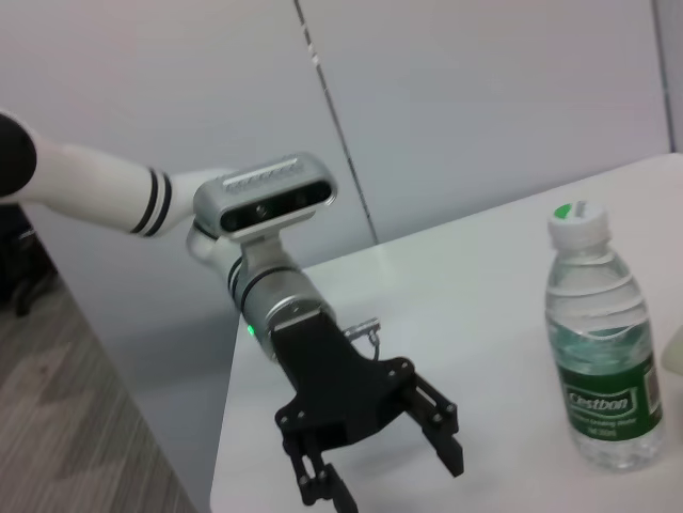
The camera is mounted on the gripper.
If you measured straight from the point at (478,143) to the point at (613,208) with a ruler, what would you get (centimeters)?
18.0 centimetres

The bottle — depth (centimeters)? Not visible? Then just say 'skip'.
38.4 centimetres

